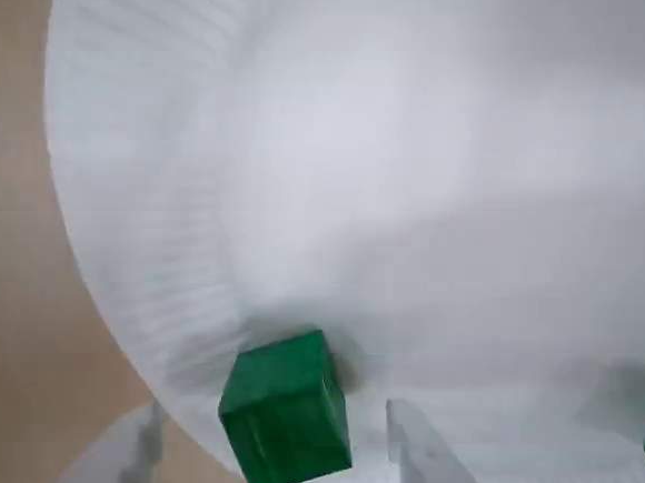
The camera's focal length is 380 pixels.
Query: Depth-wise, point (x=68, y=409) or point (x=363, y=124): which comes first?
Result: Point (x=363, y=124)
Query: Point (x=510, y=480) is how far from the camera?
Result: 9.8 centimeters
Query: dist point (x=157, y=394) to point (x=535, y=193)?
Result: 9.3 centimeters
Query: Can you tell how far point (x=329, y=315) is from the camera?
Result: 8.8 centimeters
